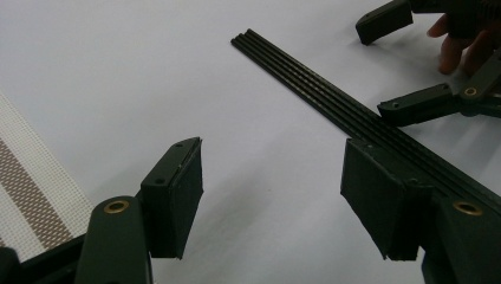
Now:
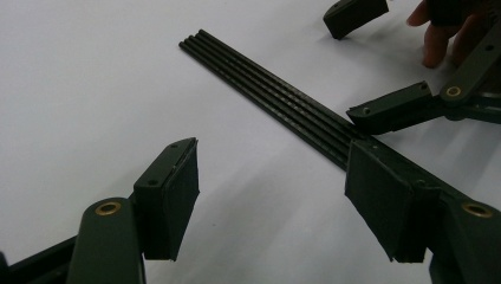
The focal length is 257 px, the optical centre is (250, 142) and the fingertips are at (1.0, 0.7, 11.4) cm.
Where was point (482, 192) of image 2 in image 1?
[487, 177]
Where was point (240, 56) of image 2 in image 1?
[283, 53]
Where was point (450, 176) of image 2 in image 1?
[462, 164]
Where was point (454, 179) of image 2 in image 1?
[465, 165]
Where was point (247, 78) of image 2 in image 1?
[290, 73]
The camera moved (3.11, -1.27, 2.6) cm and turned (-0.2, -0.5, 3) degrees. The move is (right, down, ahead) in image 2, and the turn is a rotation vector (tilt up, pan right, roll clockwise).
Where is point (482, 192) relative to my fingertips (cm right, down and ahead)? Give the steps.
In image 1: (487, 177)
Lens distortion: small
Without the rotation = (487, 177) rotated by (0.2, 0.5, -3) degrees = (493, 164)
Disparity in y = 164 − 192 = -28 px
Pixels from centre = 164 − 142 = 22 px
Depth = (focal length × move down − pixels from centre × move ahead) / disparity = (257 × (-1.27) − 22 × 2.6) / (-28) = (-326.39 − 57.2) / (-28) = -383.59 / (-28) = 13.7 cm
Right of the camera = (x − centre x) × depth / focal length = (482 − 250) × 13.7 / 257 = 12.4 cm
Down from the camera = (y − centre y) × depth / focal length = (192 − 142) × 13.7 / 257 = 2.7 cm
From the fingertips = (right, down, depth) − fingertips = (12.4, 2.7, 13.7) − (1.0, 0.7, 11.4) = (11.4, 2.0, 2.3) cm
Between the fingers? no
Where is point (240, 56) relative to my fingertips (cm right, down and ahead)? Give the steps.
In image 1: (283, 53)
Lens distortion: small
Without the rotation = (283, 53) rotated by (0.2, 0.5, -3) degrees = (281, 50)
Disparity in x = 281 − 240 = 41 px
Pixels from centre = 281 − 250 = 31 px
Depth = (focal length × move right − pixels from centre × move ahead) / disparity = (257 × 3.11 − 31 × 2.6) / 41 = (799.27 − 80.6) / 41 = 718.67 / 41 = 17.5 cm
Right of the camera = (x − centre x) × depth / focal length = (240 − 250) × 17.5 / 257 = -0.7 cm
Down from the camera = (y − centre y) × depth / focal length = (56 − 142) × 17.5 / 257 = -5.9 cm
From the fingertips = (right, down, depth) − fingertips = (-0.7, -5.9, 17.5) − (1.0, 0.7, 11.4) = (-1.7, -6.6, 6.1) cm
Between the fingers? no
